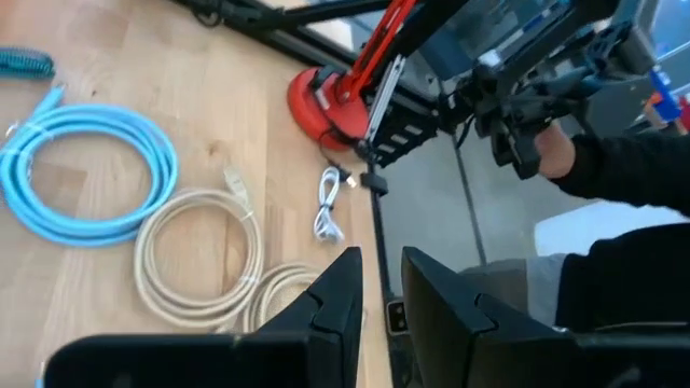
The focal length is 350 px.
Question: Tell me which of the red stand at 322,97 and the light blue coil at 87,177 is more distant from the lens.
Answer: The red stand.

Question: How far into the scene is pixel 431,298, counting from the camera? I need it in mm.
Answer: Approximately 77 mm.

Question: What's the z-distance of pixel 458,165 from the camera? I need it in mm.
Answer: Approximately 2668 mm.

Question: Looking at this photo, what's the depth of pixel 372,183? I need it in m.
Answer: Approximately 0.582 m.

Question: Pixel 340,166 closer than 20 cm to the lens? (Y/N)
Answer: N.

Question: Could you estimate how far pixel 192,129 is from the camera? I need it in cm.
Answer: Approximately 42.6 cm.

